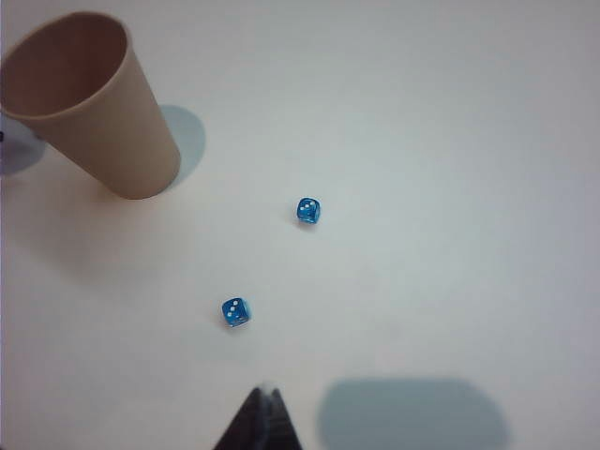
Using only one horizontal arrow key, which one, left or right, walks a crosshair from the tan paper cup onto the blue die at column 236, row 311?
right

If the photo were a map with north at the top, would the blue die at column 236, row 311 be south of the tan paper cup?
yes

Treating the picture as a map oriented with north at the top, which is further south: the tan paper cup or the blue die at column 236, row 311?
the blue die

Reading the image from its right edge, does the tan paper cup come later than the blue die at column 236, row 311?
yes

